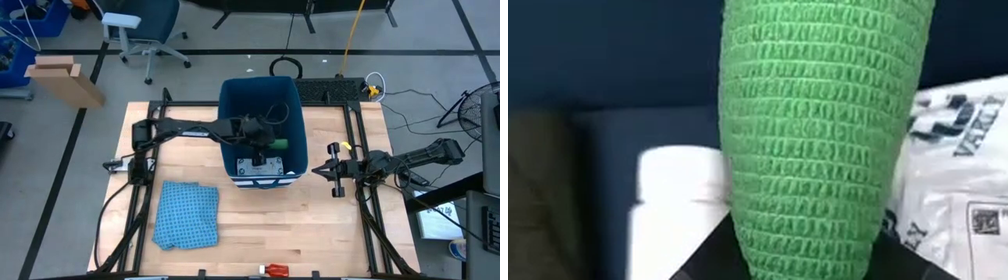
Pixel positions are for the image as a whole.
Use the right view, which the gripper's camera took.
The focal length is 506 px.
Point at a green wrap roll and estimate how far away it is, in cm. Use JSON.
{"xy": [834, 113], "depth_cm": 7.3}
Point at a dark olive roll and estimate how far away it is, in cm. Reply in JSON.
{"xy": [530, 233], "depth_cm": 18.3}
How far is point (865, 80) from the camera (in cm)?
7.4
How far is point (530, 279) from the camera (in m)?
0.18
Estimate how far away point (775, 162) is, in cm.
7.5
